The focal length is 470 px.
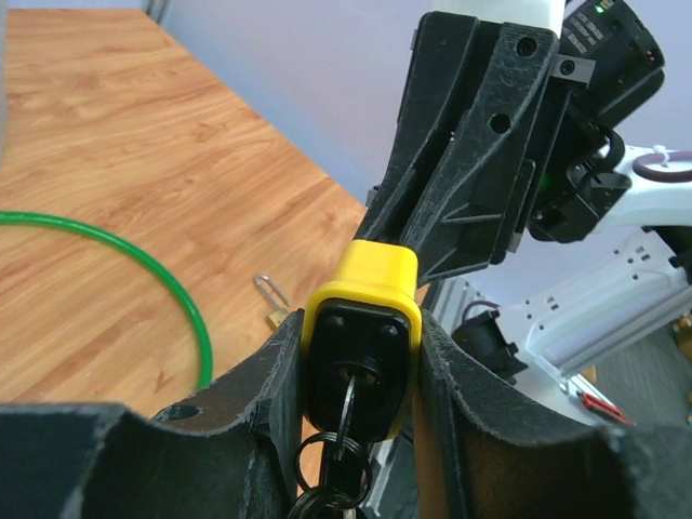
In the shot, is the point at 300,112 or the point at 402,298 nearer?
the point at 402,298

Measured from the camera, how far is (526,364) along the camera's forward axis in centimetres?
54.4

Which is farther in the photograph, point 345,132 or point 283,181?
point 345,132

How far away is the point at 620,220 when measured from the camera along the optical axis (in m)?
0.346

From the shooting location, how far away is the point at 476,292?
0.890 m

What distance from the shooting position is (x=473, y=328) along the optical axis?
0.564 metres

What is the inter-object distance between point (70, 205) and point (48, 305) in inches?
5.00

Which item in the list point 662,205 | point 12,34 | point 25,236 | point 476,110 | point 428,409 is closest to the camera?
point 428,409

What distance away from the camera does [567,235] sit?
31.4cm

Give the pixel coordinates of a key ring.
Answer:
(331, 467)

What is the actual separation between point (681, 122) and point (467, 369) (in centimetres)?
74.4

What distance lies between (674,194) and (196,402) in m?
0.396

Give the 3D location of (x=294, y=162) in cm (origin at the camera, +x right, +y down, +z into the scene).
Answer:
(-8.8, -16.6, 81.0)

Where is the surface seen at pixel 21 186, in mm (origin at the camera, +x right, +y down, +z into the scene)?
(-328, -74, 482)

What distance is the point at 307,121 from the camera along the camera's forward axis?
0.857 metres

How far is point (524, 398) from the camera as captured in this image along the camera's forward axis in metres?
0.081

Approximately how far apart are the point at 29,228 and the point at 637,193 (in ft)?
1.747

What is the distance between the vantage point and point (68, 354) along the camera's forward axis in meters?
0.406
